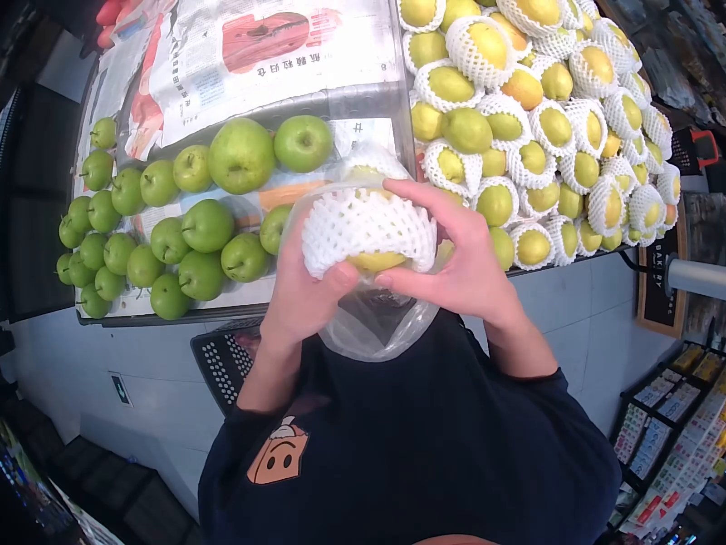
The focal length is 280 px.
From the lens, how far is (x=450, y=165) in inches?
13.63

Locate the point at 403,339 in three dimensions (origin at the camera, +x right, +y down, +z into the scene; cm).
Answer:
(3.5, 5.9, 24.4)

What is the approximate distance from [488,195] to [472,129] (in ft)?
0.368

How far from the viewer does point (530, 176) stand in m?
0.338

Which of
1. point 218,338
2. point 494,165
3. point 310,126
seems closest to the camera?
point 310,126

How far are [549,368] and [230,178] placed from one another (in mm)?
482

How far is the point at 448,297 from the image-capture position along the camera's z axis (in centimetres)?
21.7

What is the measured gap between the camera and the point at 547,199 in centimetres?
36.3

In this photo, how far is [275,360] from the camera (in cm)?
25.9

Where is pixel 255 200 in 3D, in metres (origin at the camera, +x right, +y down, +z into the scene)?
(-0.167, -0.108, 0.403)

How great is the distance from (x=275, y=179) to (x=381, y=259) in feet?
0.886

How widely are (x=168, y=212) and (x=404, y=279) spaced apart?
42.4 centimetres

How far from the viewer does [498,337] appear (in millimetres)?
269

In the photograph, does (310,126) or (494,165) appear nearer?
(310,126)

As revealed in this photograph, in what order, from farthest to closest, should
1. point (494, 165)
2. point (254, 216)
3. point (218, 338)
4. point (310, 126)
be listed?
point (218, 338)
point (254, 216)
point (494, 165)
point (310, 126)

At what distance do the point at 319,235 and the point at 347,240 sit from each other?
1.9 cm

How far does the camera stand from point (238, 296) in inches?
17.36

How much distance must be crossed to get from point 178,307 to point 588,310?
2108 mm

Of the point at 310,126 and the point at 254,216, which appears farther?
the point at 254,216

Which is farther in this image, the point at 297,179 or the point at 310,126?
the point at 297,179

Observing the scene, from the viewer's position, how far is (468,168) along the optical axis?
1.113ft

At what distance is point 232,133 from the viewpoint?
292 millimetres

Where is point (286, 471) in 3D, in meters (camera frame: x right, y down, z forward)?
(-0.062, 0.158, 0.176)
